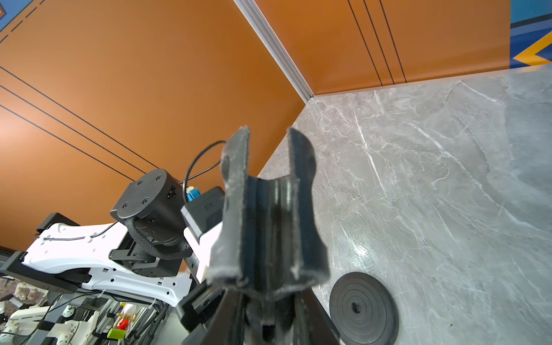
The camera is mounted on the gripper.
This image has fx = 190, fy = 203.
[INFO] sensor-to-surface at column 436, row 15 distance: 42cm.
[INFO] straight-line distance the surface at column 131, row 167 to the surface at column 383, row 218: 73cm.
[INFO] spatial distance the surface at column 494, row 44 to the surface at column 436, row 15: 13cm.
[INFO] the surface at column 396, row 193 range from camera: 41cm.
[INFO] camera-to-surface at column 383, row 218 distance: 40cm.
